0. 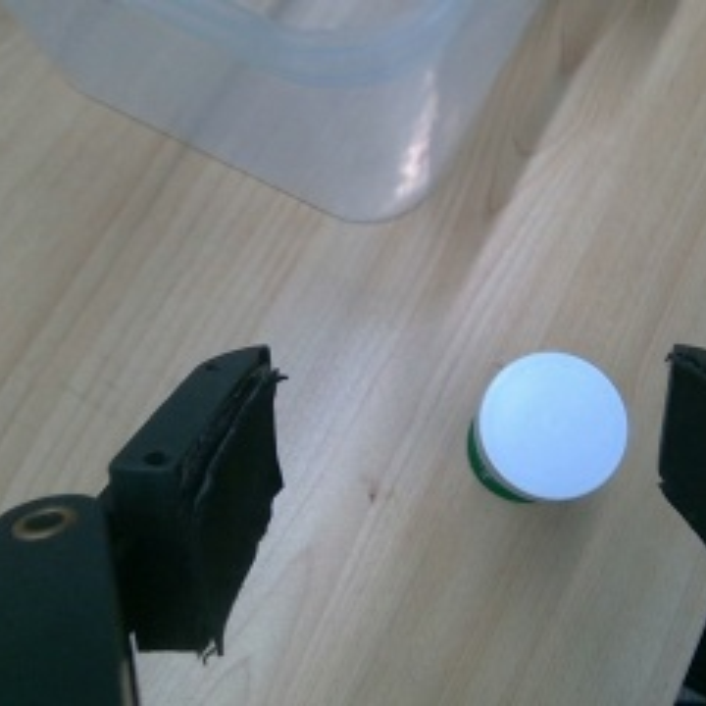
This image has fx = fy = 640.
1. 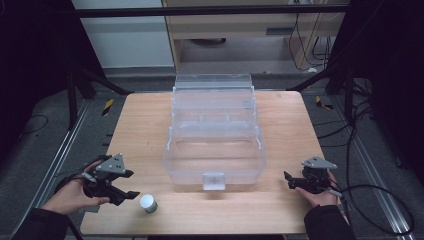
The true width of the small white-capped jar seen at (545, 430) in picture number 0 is 1.7 inches.
